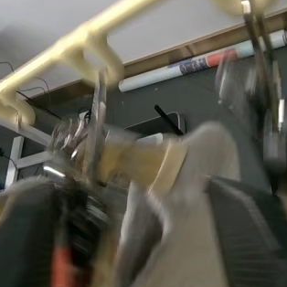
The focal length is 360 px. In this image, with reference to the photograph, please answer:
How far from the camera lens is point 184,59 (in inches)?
48.37

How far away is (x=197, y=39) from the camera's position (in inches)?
45.48

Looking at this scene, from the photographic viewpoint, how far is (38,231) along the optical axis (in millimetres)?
75

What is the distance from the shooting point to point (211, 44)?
1161 millimetres

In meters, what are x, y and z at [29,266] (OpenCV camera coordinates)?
(-0.022, 0.023, 0.066)

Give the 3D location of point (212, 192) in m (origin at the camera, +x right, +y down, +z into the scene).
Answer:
(0.019, 0.014, 0.102)

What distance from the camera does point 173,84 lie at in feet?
4.117

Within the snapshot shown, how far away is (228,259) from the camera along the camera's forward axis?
3.46 inches

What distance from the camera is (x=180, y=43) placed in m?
1.188

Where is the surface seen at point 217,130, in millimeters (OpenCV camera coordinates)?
(28, -5, 140)

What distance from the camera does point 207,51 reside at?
119.0 centimetres

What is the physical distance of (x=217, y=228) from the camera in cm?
9.6
